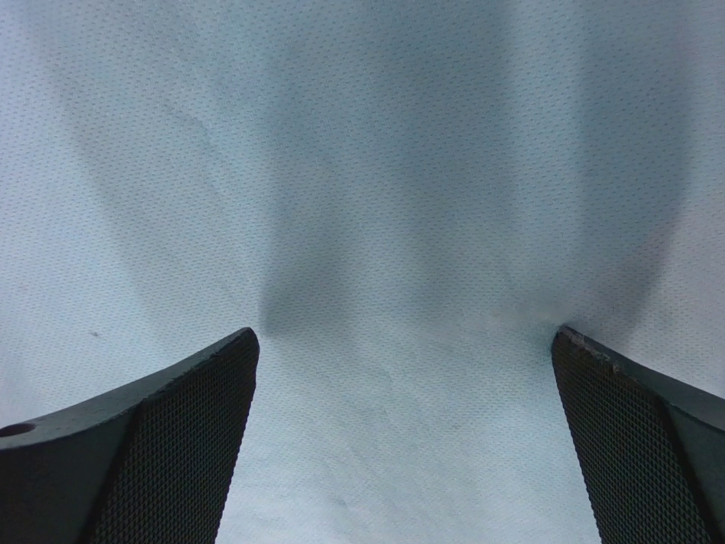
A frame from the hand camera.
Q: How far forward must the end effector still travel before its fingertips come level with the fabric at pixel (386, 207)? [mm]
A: 18
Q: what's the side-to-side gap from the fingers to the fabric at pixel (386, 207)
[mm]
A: left: 6
